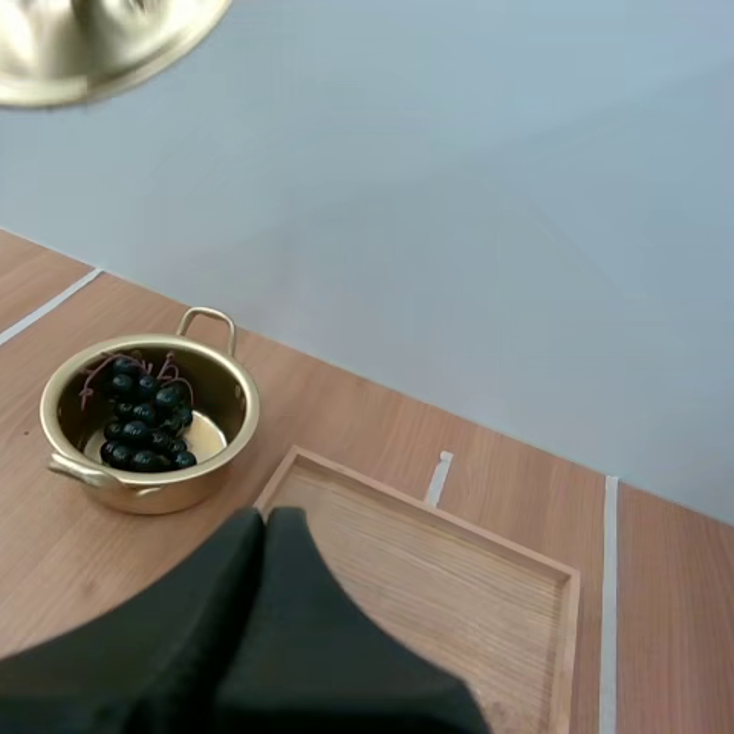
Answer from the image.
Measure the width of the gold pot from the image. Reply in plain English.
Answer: The width of the gold pot is 16.8 centimetres.
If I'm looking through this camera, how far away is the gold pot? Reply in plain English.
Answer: The scene depth at the gold pot is 50.6 centimetres.
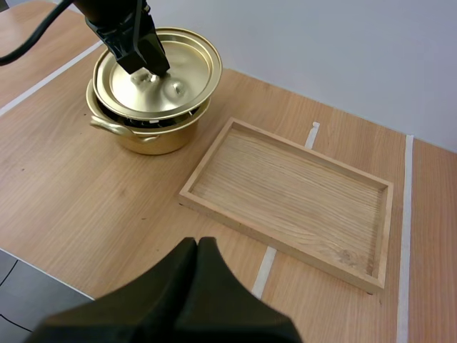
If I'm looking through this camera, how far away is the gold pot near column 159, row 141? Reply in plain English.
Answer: The scene depth at the gold pot near column 159, row 141 is 36.2 centimetres.
